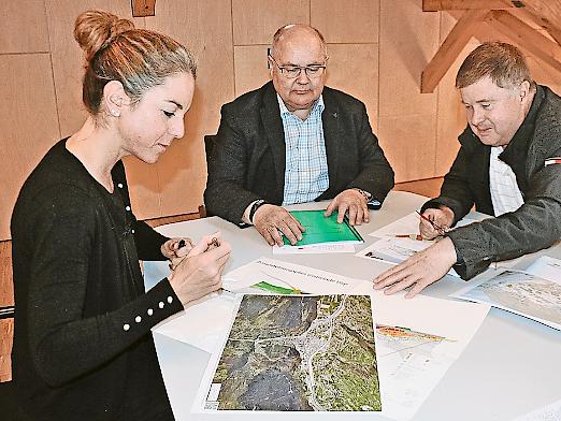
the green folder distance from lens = 2.46 m
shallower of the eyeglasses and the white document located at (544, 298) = The white document
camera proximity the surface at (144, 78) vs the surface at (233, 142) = The surface at (144, 78)
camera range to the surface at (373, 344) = 1.84 m
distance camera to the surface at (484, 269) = 2.11 m
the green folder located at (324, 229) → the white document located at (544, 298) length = 0.65 m
